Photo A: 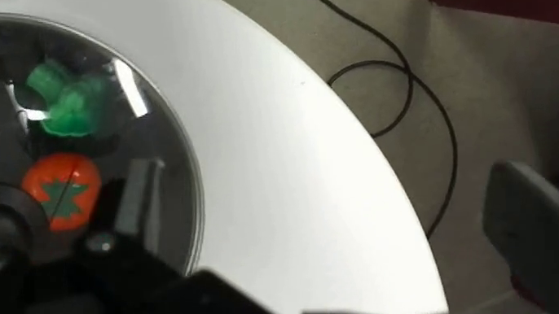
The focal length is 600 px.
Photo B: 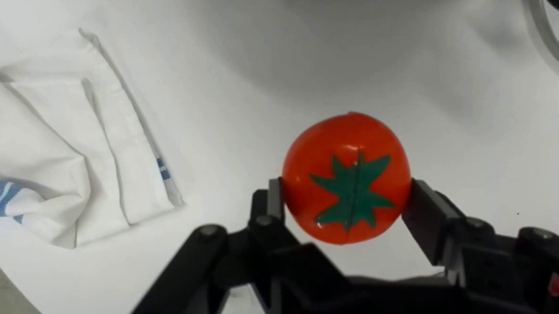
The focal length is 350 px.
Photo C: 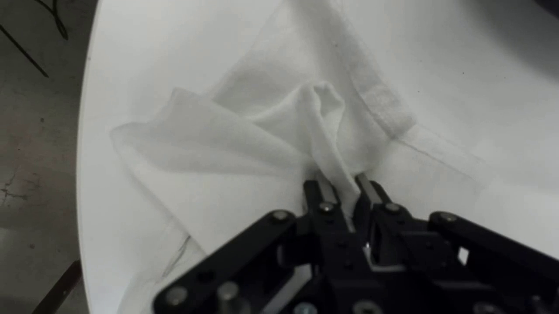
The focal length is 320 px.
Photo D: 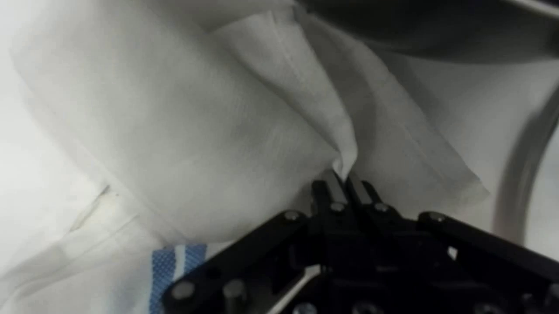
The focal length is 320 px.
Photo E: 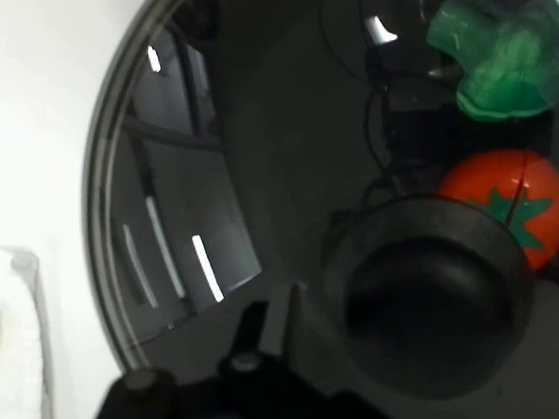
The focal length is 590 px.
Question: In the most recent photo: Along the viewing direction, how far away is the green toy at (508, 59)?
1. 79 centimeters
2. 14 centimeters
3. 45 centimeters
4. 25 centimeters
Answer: 4. 25 centimeters

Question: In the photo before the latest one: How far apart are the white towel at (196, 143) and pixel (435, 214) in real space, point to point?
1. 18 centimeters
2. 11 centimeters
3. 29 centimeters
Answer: 2. 11 centimeters

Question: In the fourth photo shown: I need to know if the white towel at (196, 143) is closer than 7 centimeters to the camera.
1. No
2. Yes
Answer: 1. No

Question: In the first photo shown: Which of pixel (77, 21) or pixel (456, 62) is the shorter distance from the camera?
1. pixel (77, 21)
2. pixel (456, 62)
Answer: 1. pixel (77, 21)

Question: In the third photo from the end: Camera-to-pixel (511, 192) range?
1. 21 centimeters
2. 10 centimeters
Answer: 1. 21 centimeters

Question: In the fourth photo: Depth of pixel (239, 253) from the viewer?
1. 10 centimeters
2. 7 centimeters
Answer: 1. 10 centimeters

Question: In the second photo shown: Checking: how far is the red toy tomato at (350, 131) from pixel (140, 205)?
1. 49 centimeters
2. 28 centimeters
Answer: 2. 28 centimeters

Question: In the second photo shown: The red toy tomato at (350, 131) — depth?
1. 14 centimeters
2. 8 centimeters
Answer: 1. 14 centimeters

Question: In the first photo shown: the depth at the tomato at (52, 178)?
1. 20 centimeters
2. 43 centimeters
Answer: 2. 43 centimeters

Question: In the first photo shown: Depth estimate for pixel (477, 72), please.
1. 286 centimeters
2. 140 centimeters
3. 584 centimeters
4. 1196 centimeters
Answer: 2. 140 centimeters

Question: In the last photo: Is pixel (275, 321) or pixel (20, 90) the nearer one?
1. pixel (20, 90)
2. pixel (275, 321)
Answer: 2. pixel (275, 321)

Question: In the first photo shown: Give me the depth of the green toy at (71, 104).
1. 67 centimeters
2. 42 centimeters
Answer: 2. 42 centimeters

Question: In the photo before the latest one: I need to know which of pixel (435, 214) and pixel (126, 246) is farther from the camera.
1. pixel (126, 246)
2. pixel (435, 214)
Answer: 1. pixel (126, 246)

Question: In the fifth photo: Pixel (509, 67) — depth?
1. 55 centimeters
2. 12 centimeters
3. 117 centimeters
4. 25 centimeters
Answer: 4. 25 centimeters

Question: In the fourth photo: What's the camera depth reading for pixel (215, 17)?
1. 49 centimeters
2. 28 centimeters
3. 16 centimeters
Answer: 3. 16 centimeters

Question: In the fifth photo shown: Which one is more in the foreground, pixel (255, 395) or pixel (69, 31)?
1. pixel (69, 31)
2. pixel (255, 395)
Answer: 2. pixel (255, 395)

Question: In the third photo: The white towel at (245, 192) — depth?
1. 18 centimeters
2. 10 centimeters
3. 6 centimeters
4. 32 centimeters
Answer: 1. 18 centimeters

